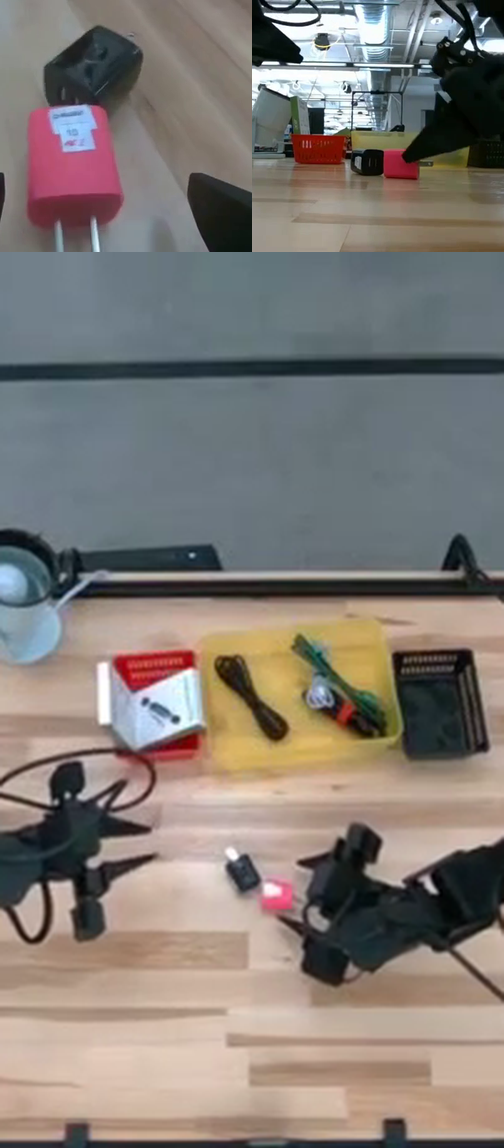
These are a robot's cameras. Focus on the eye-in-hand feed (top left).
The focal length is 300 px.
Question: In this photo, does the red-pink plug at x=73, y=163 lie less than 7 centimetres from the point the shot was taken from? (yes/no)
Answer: no

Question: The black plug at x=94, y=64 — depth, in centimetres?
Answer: ~13.4 centimetres

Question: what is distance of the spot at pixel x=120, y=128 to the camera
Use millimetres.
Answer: ~156 millimetres

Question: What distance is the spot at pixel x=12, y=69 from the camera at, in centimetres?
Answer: ~16.7 centimetres

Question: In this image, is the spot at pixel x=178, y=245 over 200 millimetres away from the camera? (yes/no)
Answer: no

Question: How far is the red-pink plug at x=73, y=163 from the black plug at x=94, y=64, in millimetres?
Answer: ~52 millimetres

